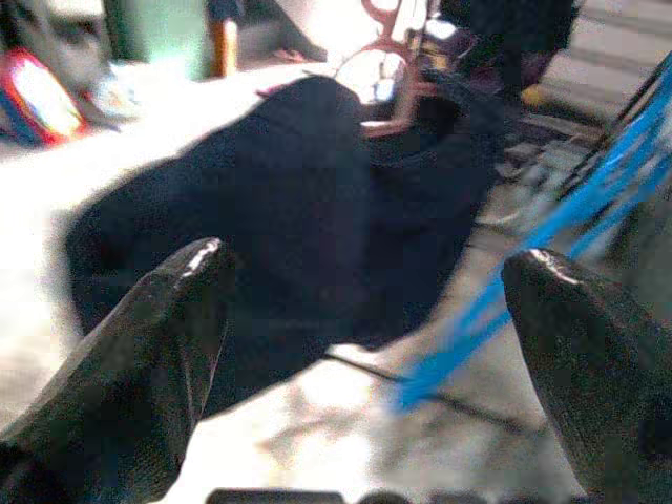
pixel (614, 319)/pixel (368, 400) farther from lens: Pixel (368, 400).
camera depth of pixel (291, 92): 8.1 in.
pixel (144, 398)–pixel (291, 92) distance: 6.9 in.
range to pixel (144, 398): 2.4 in.
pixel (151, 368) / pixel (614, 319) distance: 2.8 in.
